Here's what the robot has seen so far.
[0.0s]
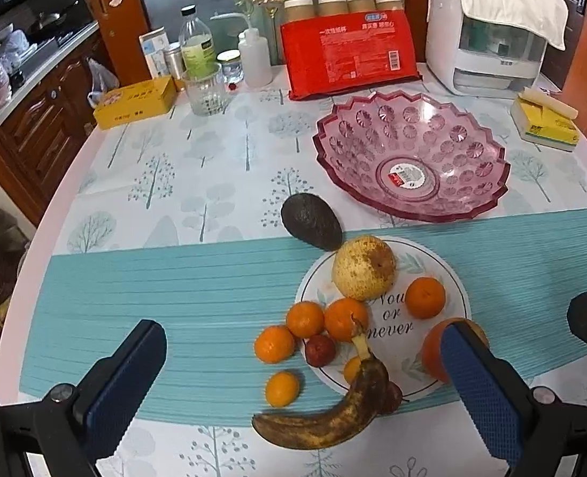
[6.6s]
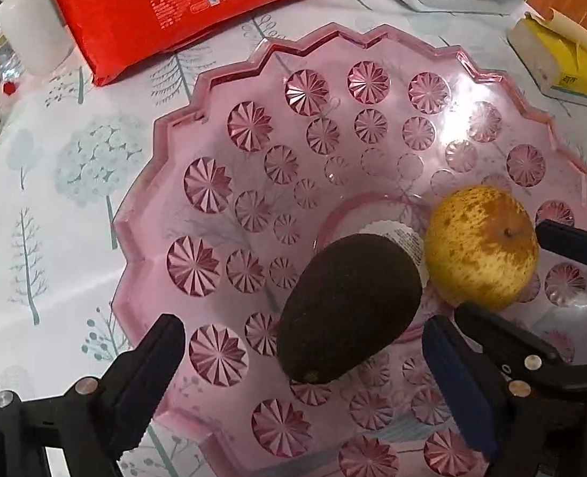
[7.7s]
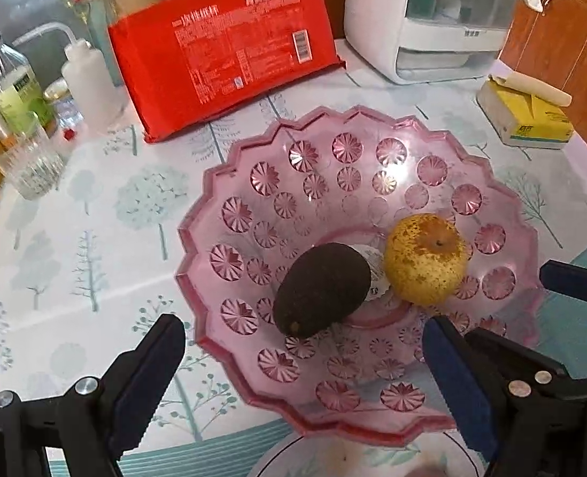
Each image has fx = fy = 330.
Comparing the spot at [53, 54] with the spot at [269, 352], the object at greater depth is the spot at [53, 54].
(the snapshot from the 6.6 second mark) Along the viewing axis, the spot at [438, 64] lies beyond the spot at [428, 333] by 3.1 in.
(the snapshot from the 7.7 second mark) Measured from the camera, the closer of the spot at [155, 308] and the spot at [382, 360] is the spot at [382, 360].
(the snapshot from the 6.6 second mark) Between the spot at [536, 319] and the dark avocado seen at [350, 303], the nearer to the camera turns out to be the dark avocado seen at [350, 303].
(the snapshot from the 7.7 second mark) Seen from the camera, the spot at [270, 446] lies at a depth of 8.2 in.
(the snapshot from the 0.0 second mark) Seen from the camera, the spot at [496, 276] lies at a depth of 14.2 in.
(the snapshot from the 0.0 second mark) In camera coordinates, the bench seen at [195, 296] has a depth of 15.1 in.
